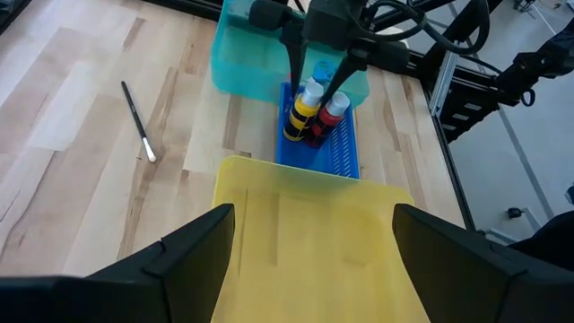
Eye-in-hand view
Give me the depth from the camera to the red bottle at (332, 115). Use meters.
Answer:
0.394 meters
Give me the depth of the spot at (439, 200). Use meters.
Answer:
0.488 meters
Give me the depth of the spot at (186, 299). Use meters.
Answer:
0.069 meters
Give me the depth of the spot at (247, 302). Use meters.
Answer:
0.321 meters
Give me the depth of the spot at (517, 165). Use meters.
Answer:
2.095 meters
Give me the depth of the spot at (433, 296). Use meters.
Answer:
0.082 meters
